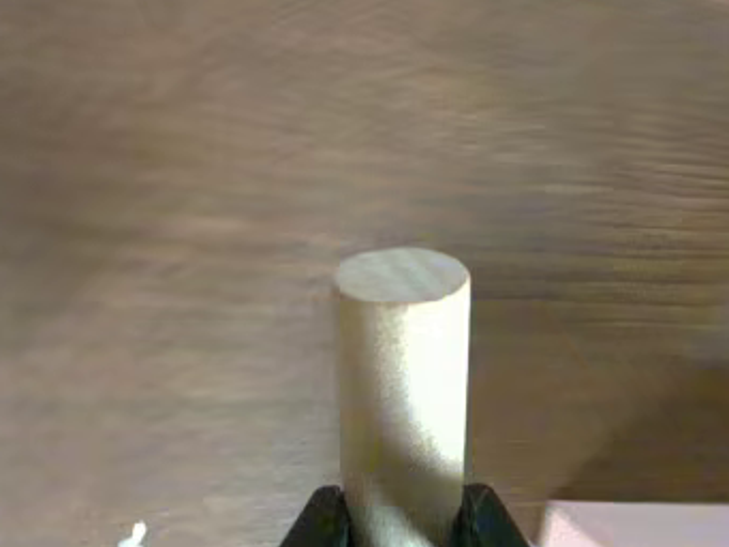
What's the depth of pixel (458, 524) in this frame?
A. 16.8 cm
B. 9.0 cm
B.
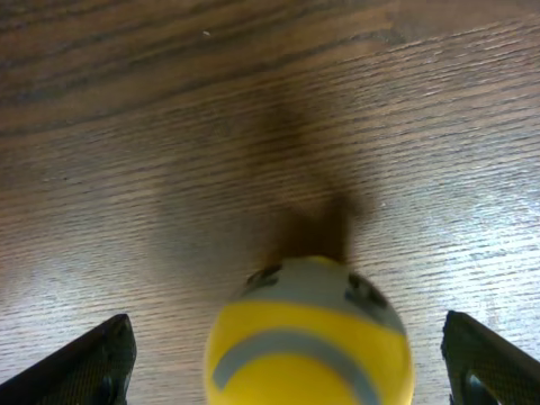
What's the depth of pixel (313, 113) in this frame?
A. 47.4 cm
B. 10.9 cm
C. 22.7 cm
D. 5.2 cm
B.
